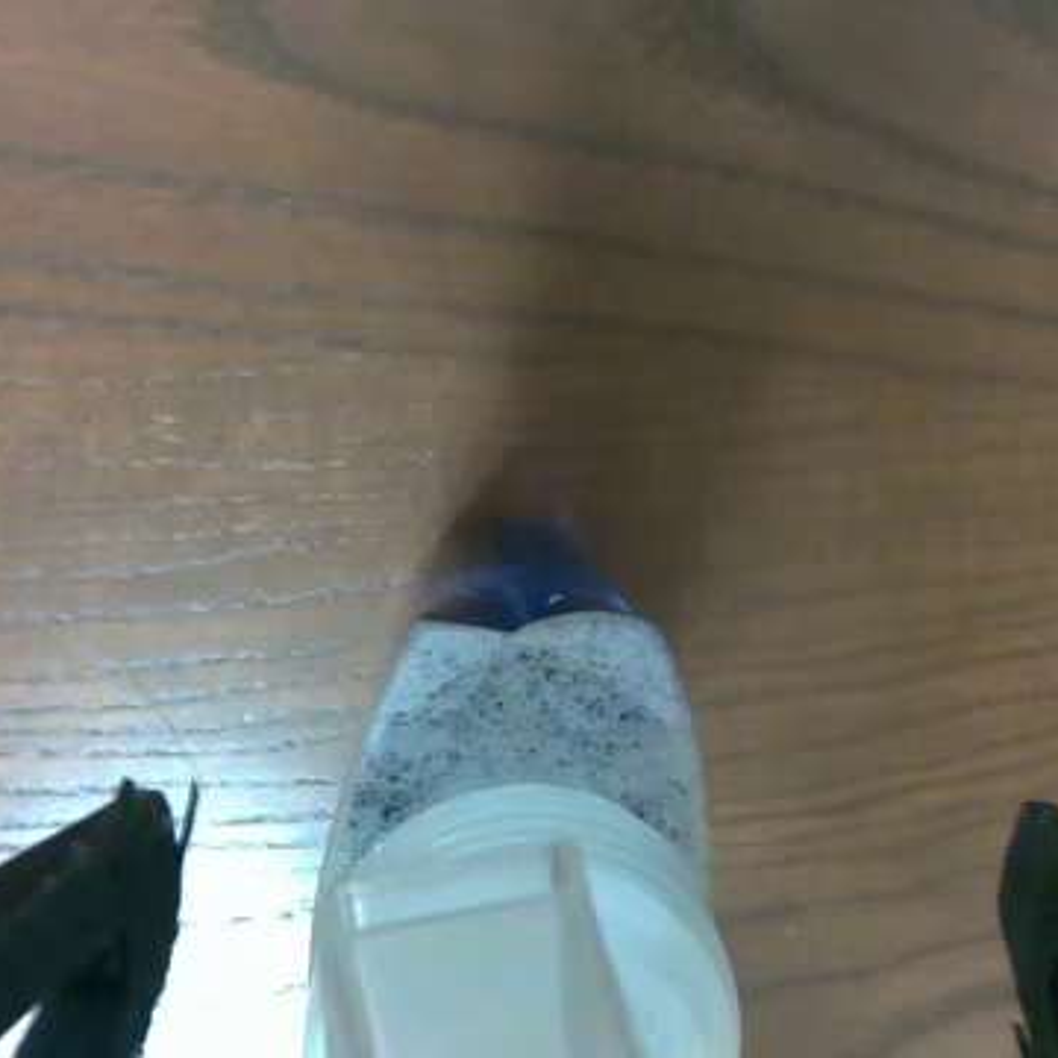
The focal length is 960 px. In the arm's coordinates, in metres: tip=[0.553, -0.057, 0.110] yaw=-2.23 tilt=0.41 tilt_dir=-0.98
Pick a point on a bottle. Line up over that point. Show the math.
Bottle: pixel (515, 941)
Where the gripper would land: (585, 874)
Offset right in the picture ≈ -0.008 m
Offset up in the picture ≈ -0.003 m
Picture right, in the arm's axes = (cos(yaw), sin(yaw)) = (cos(-2.23), sin(-2.23)) = (-0.612, -0.790)
Picture up, in the arm's axes = (-sin(yaw), cos(yaw)) = (0.790, -0.612)
Move = offset right · picture right + offset up · picture up = -0.008 · (-0.612, -0.790) + (-0.003) · (0.790, -0.612) = (0.003, 0.008) m
Goal = tip + move = (0.553, -0.057) + (0.003, 0.008) = (0.556, -0.049) m
Distance to move = √(0.003² + 0.008²) = 0.009 m
Lined up before moving (within 0.02 m)? 0.009 < 0.02, so yes
